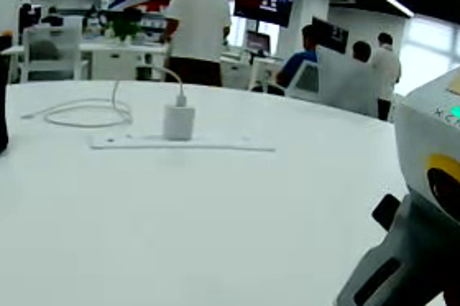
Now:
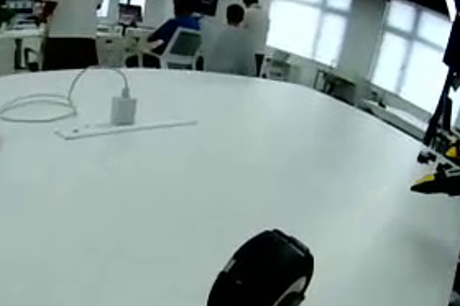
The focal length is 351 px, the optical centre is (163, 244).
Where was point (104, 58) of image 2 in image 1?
[228, 84]
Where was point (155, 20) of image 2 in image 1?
[284, 52]
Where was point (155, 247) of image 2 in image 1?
out of view
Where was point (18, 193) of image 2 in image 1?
out of view
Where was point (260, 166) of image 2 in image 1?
[338, 213]
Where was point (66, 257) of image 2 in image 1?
out of view
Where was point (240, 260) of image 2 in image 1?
out of view
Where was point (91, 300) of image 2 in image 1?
out of view
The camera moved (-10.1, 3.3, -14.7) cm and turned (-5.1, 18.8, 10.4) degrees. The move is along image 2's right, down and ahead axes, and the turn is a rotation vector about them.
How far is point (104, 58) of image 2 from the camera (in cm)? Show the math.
In image 1: (228, 84)
Lens distortion: too large to triangulate
Estimated depth ~ 319.1 cm
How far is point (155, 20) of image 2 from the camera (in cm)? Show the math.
In image 1: (284, 52)
Lens distortion: too large to triangulate
Estimated depth ~ 568.1 cm
